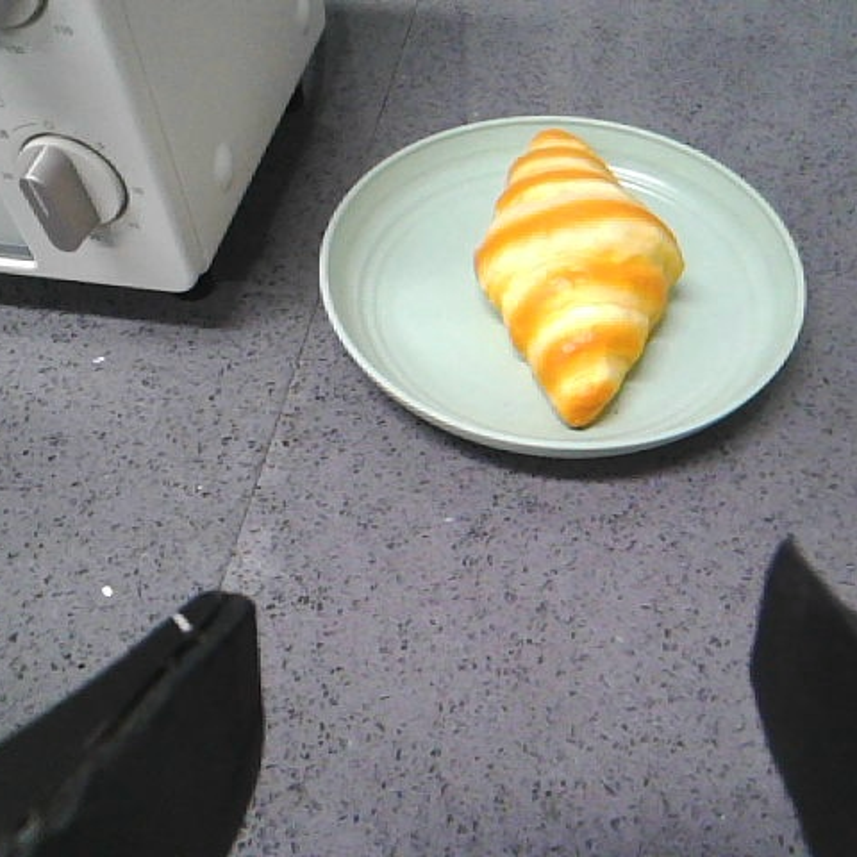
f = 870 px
State the lateral offset of the pale green plate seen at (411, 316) with respect to the gripper tips. The horizontal offset in the image from the tool tip to the pale green plate is 0.032 metres to the left.
After going 0.49 metres forward, am I still short of the bread? Answer yes or no. No.
pointing at the bread: required horizontal and vertical move Before approaching the bread, the arm must first move 0.034 metres to the right and 0.006 metres up.
Distance of the pale green plate from the lens? The pale green plate sits 0.364 metres from the camera.
